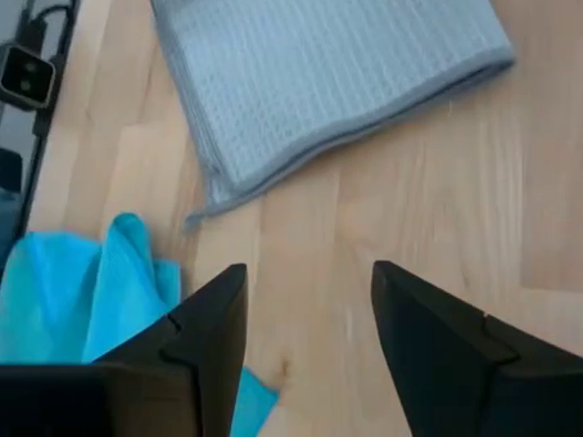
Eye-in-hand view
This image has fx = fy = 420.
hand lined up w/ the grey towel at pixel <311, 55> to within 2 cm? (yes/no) No
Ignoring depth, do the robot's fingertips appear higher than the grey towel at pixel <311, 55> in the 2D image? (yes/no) No
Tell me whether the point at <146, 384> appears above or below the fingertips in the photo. Below
